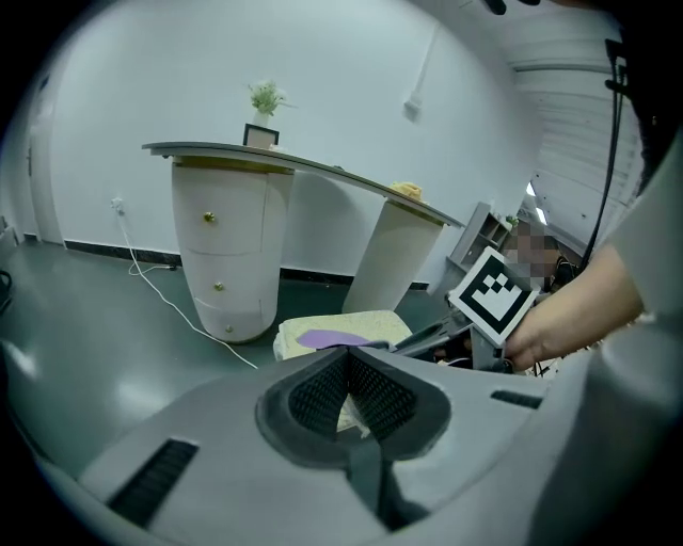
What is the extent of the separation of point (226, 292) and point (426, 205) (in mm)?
697

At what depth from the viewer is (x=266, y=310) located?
643 mm

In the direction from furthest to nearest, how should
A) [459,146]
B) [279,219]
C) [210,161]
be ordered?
[459,146], [279,219], [210,161]

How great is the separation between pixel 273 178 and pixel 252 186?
0.063 metres

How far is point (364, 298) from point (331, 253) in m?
0.425

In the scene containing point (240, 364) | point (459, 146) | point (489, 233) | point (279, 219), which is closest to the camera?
point (279, 219)

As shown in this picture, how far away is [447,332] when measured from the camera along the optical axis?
0.142 meters

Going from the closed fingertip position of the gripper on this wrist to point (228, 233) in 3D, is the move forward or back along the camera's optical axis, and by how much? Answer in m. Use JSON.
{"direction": "forward", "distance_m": 0.249}

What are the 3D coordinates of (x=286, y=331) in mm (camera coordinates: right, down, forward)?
(-130, 139, 336)

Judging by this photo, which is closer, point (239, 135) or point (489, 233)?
point (239, 135)

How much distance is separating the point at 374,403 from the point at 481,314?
113 millimetres

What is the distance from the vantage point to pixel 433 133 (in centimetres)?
77.3

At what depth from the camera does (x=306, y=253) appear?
1.042 m

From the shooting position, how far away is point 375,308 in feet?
2.656

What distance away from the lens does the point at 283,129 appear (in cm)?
61.7

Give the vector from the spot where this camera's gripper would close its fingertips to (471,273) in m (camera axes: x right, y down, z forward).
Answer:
(0.106, -0.050, 0.012)

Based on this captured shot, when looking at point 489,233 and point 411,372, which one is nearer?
point 411,372

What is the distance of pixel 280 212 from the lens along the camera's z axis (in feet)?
1.528

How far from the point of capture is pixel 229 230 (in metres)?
0.357

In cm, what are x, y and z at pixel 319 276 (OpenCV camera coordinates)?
(-18.0, 5.2, 115.9)

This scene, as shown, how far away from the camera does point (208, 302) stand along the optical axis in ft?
1.498

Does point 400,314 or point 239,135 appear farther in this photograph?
point 400,314

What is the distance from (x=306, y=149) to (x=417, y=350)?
0.940 metres

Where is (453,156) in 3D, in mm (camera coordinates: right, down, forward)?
(788, -824, 882)

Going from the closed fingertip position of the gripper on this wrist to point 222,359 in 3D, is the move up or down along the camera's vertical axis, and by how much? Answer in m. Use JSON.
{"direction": "down", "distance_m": 0.334}

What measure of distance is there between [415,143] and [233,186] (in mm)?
1044

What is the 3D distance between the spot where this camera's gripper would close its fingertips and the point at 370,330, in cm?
30.8
